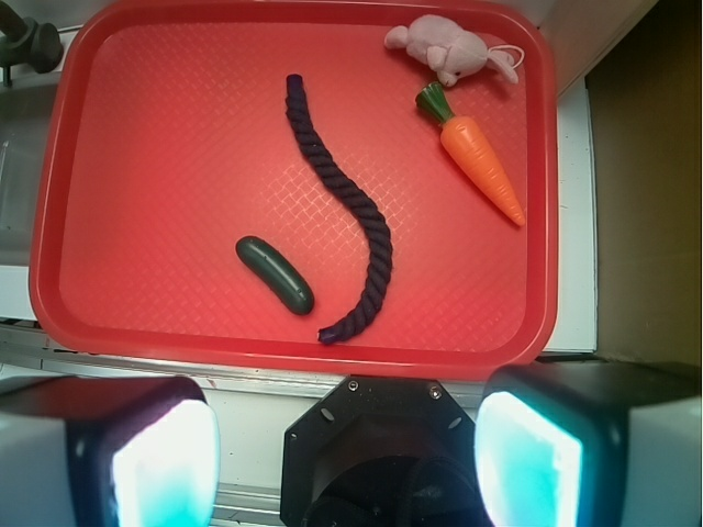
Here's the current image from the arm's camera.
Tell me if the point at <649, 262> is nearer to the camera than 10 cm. no
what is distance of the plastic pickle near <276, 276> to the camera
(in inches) About 10.7 in from the camera.
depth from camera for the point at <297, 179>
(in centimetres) Depth: 29.6 cm.
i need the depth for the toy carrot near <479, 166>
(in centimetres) Estimated at 27.3 cm.
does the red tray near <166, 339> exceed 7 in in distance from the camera yes
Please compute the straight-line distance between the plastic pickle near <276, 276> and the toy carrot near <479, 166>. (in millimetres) Just about 175 mm.
